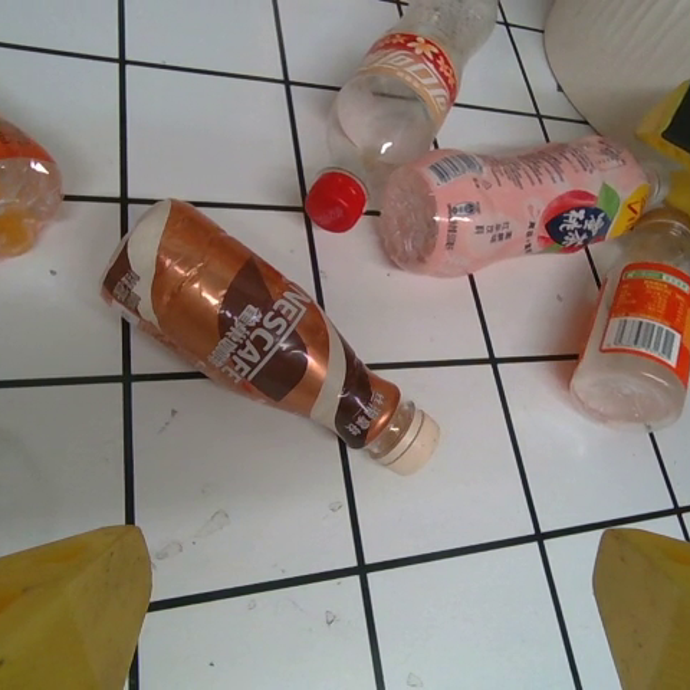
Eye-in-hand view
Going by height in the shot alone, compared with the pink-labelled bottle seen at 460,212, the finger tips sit lower.
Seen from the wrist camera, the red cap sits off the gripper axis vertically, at 1 cm up.
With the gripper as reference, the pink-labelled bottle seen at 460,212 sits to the right.
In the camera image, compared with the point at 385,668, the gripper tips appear higher.
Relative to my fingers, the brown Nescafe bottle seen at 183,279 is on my left.
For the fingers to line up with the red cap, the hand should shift 2 cm left.
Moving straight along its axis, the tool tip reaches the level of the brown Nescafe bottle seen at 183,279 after 15 cm.
